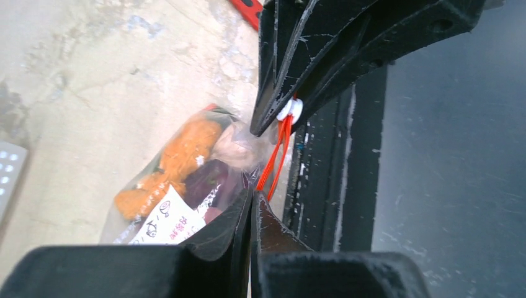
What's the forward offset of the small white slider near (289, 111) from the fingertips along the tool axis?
approx. 0.03 m

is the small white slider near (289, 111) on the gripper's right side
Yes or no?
yes

